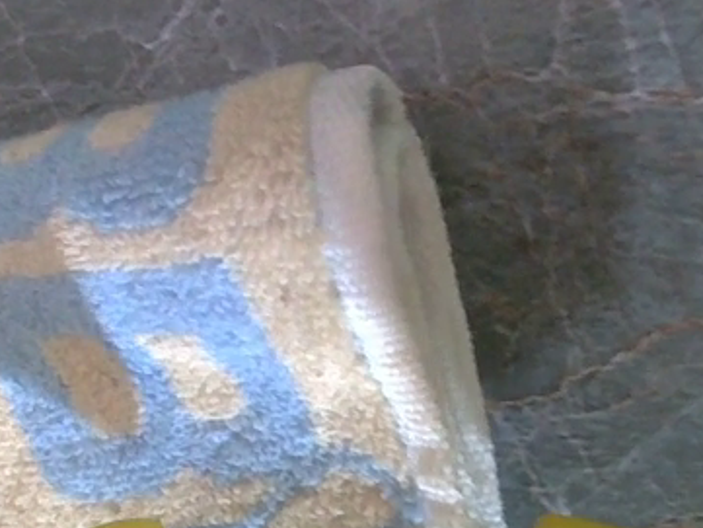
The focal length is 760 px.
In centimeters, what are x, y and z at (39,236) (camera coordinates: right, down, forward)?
(-3.8, -0.3, 9.1)

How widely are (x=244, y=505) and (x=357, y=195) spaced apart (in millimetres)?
45

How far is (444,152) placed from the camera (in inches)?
3.86

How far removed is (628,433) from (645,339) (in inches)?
0.50

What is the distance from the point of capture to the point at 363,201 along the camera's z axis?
77mm

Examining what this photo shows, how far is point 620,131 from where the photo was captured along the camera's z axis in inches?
3.62

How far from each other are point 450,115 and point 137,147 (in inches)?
1.53

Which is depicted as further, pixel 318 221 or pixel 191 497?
pixel 191 497

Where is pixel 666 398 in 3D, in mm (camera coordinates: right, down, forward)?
(40, 17, 96)

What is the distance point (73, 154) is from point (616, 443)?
78 mm

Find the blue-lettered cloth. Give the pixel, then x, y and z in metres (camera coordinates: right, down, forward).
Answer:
(65, 371), at (-0.037, 0.014, 0.097)

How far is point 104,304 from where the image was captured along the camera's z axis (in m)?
0.09

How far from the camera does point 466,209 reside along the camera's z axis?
9.9 cm

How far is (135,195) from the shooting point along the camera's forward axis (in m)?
0.09

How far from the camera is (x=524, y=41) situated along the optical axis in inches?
3.66

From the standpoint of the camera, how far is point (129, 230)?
8.7 centimetres
